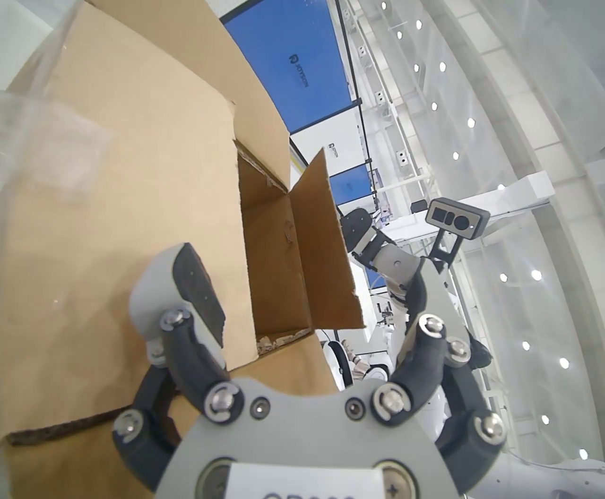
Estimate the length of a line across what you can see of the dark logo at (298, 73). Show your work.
True span ≈ 33.7 cm
Opposite edges: (292, 55), (304, 87)
Span in pixels = √((304 − 292)² + (87 − 55)²) = 34 px
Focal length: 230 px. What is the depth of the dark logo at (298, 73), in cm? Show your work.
Distance = focal length × true span ÷ span in pixels = 230 × 33.7 ÷ 34 = 228.0 cm
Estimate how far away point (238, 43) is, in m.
1.931
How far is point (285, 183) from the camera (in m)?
0.379
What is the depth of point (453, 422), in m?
0.066
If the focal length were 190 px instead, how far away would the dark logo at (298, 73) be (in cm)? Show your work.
Distance = focal length × true span ÷ span in pixels = 190 × 33.7 ÷ 34 = 188.3 cm
